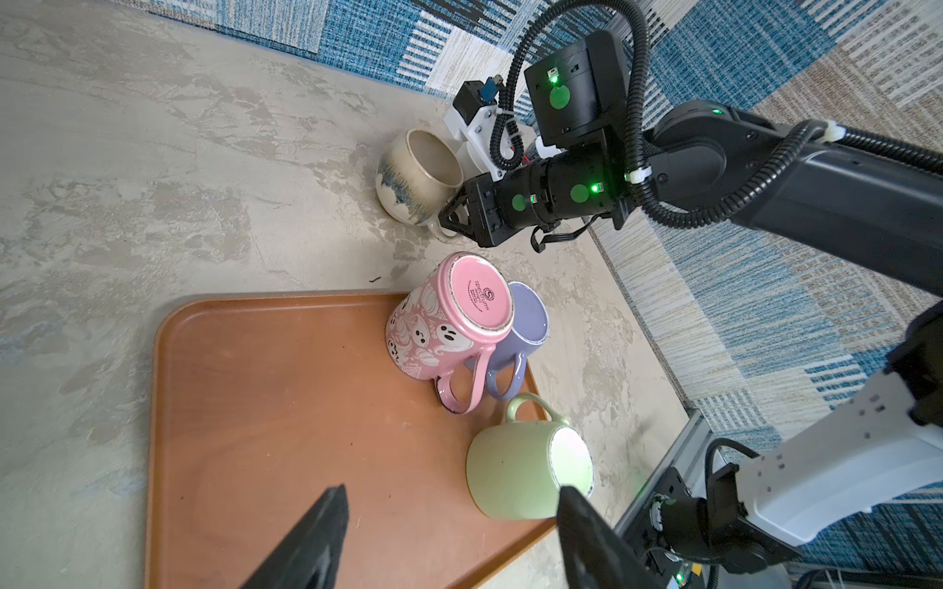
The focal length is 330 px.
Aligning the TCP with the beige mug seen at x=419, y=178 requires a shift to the left.
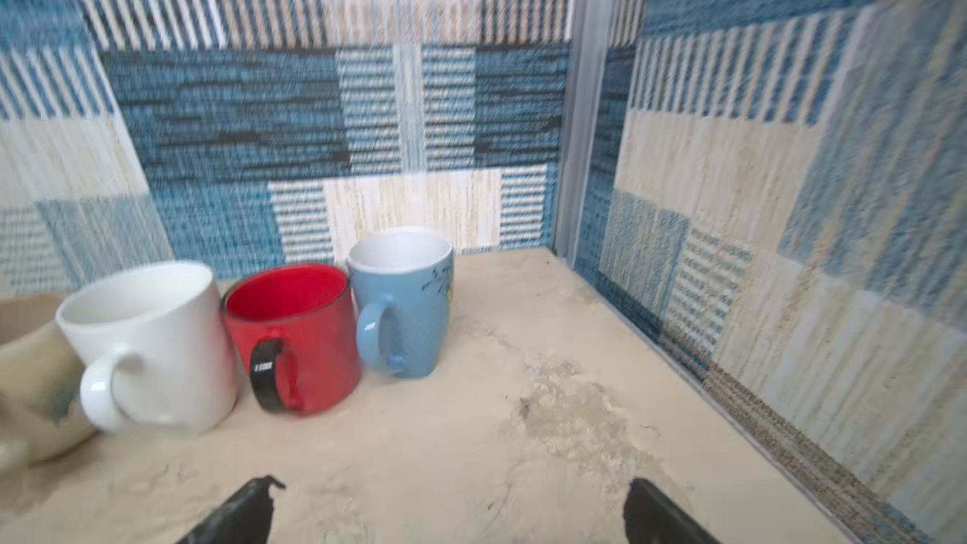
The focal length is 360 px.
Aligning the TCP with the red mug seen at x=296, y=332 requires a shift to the left.
